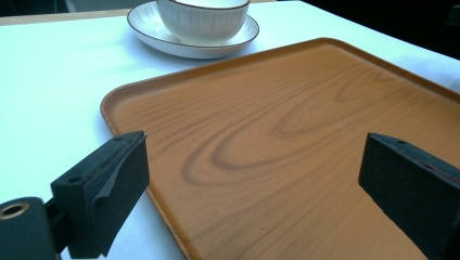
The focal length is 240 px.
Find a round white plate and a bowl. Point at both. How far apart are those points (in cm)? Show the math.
Round white plate: pixel (173, 46), depth ~ 26.8 cm
Bowl: pixel (203, 22), depth ~ 25.8 cm
Offset across the image ~ 4.2 cm
Depth offset = 26.8 - 25.8 = 1.0 cm
Distance = sqrt(offset across the image**2 + depth offset**2) = sqrt(4.2**2 + 1.0**2) = 4.3 cm
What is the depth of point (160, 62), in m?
0.294
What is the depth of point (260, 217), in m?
0.157
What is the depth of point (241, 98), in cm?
25.5
